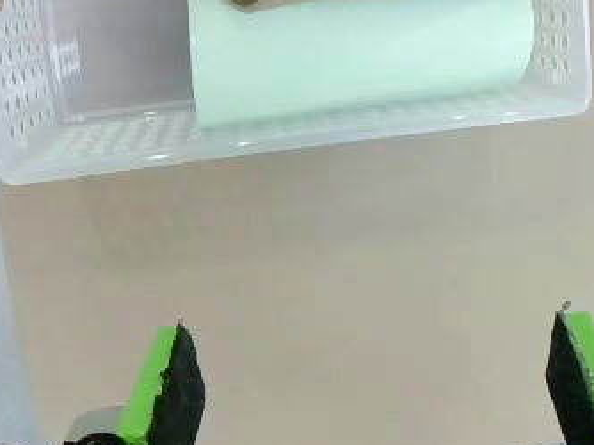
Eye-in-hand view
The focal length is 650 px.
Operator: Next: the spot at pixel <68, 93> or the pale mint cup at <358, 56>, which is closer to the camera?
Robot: The pale mint cup at <358, 56>.
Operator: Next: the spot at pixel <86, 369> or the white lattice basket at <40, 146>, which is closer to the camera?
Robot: The white lattice basket at <40, 146>.
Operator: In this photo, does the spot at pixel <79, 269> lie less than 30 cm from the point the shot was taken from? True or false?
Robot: false
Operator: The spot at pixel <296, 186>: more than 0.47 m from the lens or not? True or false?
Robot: false
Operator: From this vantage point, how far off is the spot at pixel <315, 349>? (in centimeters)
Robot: Close to 41.2 cm.
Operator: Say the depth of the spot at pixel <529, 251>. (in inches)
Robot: Roughly 15.7 in.
